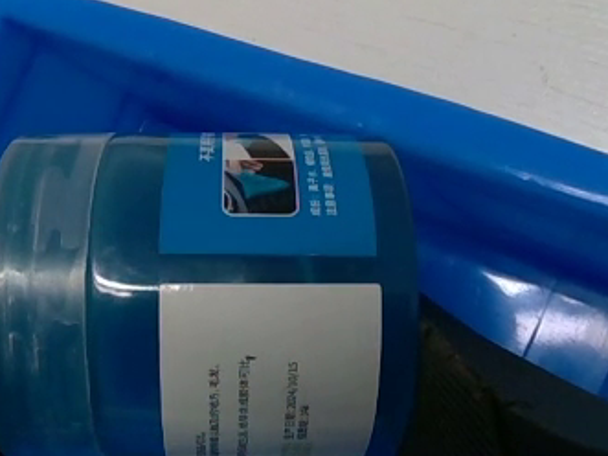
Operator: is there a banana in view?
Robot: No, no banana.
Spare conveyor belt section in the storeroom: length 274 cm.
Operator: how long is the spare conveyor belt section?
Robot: 274 cm
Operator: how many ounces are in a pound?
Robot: 16 ounces
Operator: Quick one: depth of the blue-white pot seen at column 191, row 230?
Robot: 10.8 cm.
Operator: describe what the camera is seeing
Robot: A blue-green cylindrical container with a blue and white label lies on its side in a shiny blue plastic tray on a pale surface.
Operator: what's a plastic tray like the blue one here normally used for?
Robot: It's used to hold and organize small items or parts.
